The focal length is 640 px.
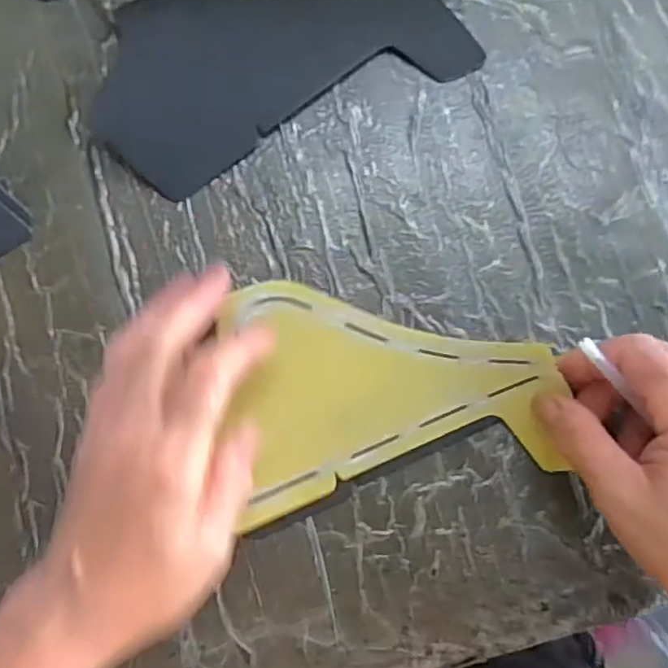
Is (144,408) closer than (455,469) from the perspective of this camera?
Yes

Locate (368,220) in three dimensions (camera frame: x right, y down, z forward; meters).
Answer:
(0.017, -0.057, 0.331)

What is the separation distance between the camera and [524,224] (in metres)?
0.330

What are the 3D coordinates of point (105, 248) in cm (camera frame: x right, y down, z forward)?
(-11.9, -4.4, 32.8)

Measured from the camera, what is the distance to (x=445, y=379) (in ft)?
1.028

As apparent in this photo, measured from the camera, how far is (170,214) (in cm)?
33.2

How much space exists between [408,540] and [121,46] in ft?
0.973

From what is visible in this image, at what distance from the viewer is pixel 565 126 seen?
336 mm

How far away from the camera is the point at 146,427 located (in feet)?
0.798

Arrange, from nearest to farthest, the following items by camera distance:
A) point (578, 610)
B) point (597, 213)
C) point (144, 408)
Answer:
point (144, 408) < point (578, 610) < point (597, 213)

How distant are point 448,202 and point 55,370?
21.8cm

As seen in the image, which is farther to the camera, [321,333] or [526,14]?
[526,14]

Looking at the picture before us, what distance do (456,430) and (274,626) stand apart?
0.419ft

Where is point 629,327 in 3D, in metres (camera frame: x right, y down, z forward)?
(0.143, -0.002, 0.320)

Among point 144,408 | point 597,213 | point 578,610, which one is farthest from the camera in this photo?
point 597,213

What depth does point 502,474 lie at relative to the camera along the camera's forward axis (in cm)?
30.9

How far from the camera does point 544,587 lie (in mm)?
299

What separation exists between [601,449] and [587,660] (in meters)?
0.213

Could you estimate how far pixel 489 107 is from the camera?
339mm

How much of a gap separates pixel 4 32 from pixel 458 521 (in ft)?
1.147

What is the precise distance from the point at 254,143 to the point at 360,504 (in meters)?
0.192

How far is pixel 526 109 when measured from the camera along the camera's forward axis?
13.31 inches

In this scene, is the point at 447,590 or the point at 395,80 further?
the point at 395,80
